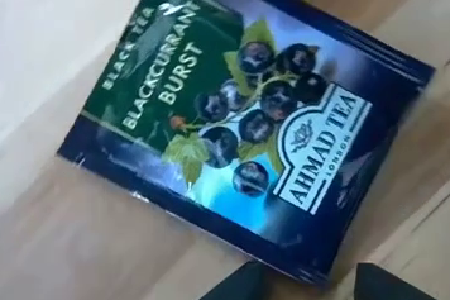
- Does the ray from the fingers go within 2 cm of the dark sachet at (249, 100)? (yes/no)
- No.
